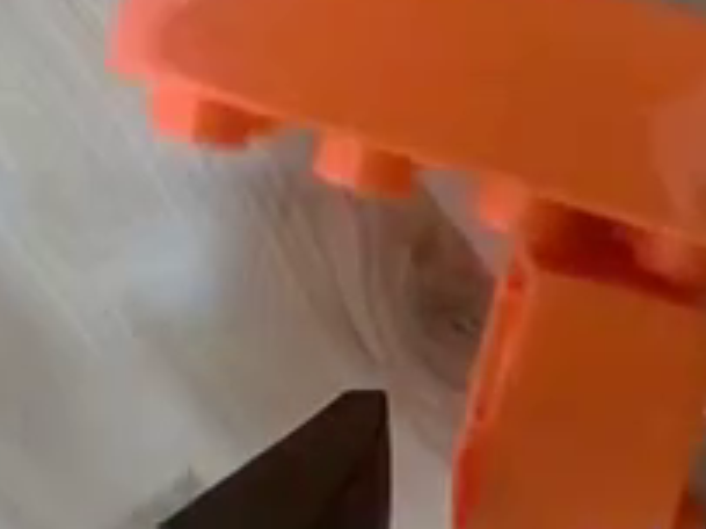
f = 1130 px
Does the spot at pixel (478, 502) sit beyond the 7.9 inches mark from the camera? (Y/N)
N
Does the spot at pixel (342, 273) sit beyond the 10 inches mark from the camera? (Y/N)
N
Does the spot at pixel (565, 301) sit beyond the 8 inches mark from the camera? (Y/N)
N
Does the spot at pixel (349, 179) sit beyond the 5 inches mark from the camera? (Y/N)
N
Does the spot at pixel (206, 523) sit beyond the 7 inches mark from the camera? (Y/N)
N
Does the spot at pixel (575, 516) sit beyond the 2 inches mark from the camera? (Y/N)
Y
